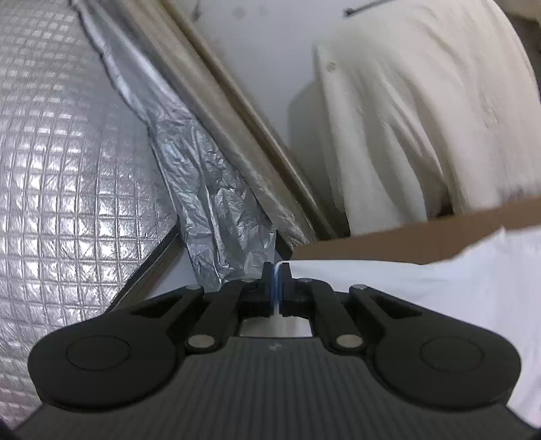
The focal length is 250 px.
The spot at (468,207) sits 23in from the camera.
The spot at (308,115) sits 41in from the camera.
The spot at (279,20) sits 32in from the camera.
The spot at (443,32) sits 16in from the camera.
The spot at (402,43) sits 19in from the camera.
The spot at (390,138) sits 26in from the camera.
